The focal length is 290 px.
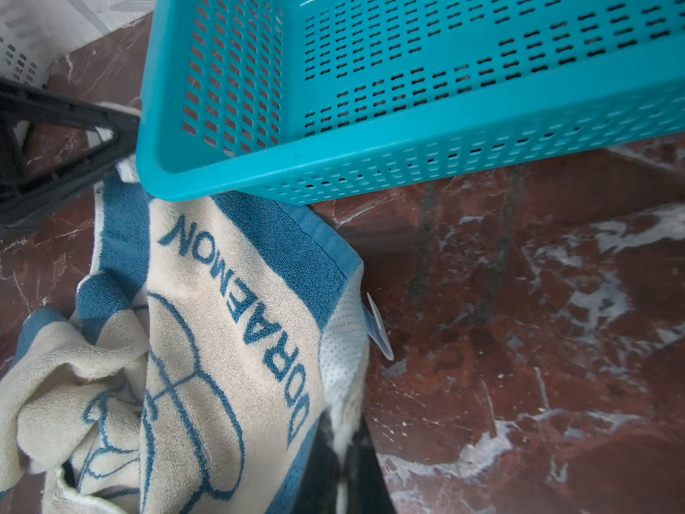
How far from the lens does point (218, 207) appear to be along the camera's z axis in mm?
219

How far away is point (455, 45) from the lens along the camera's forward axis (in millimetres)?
209

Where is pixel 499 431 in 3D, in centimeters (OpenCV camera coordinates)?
(8.7, 9.1, 16.1)

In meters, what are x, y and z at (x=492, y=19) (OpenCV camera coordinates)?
(0.105, -0.156, 0.205)

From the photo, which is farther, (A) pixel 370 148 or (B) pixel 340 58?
(B) pixel 340 58

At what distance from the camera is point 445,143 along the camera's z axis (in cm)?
13.1

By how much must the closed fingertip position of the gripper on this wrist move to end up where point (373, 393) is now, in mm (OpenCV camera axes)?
(22, 32, 93)

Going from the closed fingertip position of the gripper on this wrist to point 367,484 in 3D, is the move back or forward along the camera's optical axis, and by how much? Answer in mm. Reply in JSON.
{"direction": "back", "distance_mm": 29}

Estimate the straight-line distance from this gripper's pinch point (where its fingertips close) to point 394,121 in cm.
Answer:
10.5

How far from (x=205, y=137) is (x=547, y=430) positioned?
9.63 inches

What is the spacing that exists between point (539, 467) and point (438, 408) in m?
0.054

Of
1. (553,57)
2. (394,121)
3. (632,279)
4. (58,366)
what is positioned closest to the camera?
(394,121)

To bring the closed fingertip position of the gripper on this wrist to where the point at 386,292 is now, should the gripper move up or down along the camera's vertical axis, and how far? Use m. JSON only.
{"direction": "up", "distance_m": 0.028}

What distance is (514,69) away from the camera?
7.51 inches

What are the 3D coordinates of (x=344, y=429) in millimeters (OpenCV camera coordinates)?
(1, 46, 82)

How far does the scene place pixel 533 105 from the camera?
3.89 inches

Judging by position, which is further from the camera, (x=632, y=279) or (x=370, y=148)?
(x=632, y=279)

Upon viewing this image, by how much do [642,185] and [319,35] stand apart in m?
0.251

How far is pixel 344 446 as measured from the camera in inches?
3.02

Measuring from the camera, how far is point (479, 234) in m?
0.187

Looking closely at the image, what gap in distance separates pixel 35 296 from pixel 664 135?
22.89 inches

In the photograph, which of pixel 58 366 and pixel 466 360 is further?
pixel 58 366

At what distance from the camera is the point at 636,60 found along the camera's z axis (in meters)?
0.091

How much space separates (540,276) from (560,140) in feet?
0.229

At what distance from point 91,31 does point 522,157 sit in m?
0.635

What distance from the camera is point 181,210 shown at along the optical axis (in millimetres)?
215

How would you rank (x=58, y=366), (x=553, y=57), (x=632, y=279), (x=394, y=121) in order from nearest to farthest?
(x=394, y=121) < (x=632, y=279) < (x=553, y=57) < (x=58, y=366)
